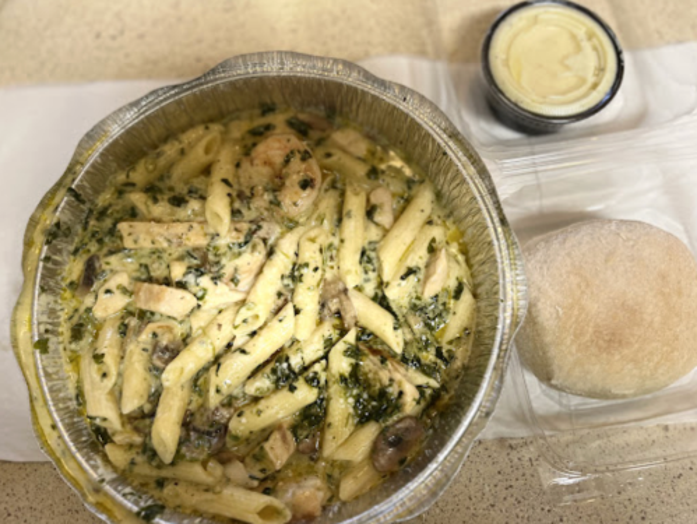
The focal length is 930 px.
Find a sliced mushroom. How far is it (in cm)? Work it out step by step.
Position in the image: (397, 445)
Edges: (376, 468), (418, 419)
Size in the image = sqrt((418 - 376)**2 + (468 - 419)**2) = 65 px
Real size ~ 2.9 cm
Distance from the camera = focal length * real size / size in the image = 930 * 2.9 / 65 = 41.5 cm
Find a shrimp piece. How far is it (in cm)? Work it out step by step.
Position in the image: (282, 172)
Edges: (253, 150), (316, 197)
Size in the image = sqrt((316 - 253)**2 + (197 - 150)**2) = 79 px
Real size ~ 3.8 cm
Distance from the camera = focal length * real size / size in the image = 930 * 3.8 / 79 = 44.7 cm
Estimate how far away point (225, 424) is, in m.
0.423
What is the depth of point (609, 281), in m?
0.458
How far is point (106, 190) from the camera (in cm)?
45.6
